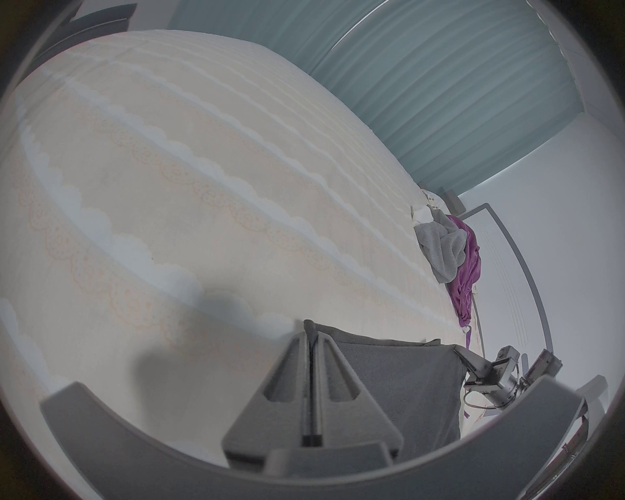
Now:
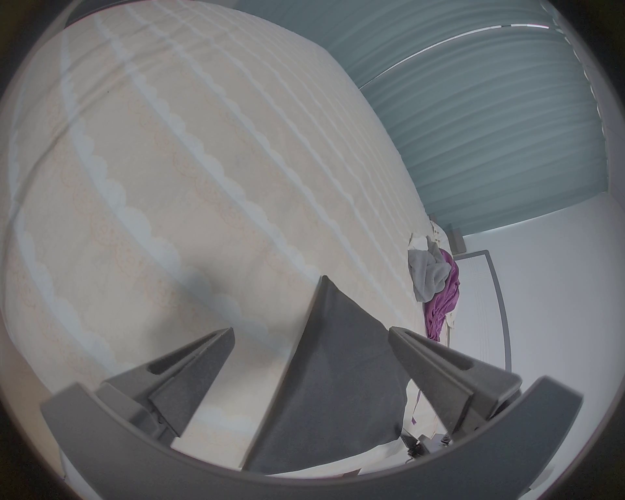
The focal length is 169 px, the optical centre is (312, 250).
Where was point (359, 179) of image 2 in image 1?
[329, 154]
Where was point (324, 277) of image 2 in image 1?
[300, 327]
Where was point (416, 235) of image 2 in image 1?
[417, 207]
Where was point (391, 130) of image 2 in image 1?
[354, 108]
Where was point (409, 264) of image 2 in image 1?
[420, 243]
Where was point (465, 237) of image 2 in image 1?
[460, 196]
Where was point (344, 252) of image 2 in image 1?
[330, 263]
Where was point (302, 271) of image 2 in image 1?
[253, 330]
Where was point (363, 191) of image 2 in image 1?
[339, 168]
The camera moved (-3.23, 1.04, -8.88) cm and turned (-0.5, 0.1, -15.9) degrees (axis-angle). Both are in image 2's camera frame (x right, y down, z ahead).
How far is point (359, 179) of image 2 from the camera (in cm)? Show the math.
Same point in image 1: (329, 154)
Lens distortion: too large to triangulate
Depth ≈ 32.5 cm
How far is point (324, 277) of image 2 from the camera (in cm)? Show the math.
Same point in image 1: (300, 327)
Lens distortion: small
Without the rotation = (300, 327) rotated by (0.5, -0.1, 15.9) degrees = (279, 319)
Parallax in x = 279 - 324 = -45 px
Pixels from centre = 279 - 312 = -33 px
Depth = (focal length · move right - pixels from centre · move ahead) / parallax = (169 · (-3.23) - (-33) · (-8.88)) / (-45) = (-545.87 - 293.04) / (-45) = -838.91 / (-45) = 18.6 cm
